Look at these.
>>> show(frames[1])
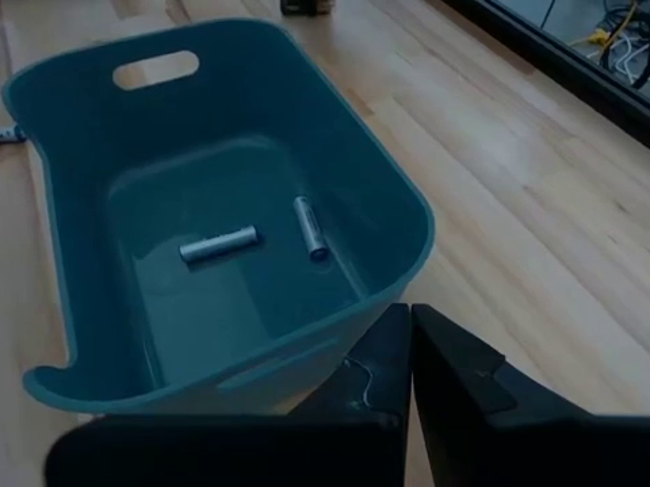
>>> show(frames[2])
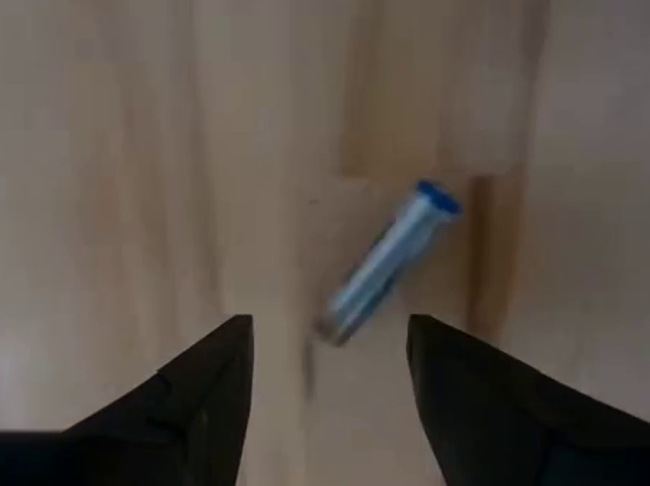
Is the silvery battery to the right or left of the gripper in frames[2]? right
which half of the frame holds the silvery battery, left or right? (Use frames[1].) left
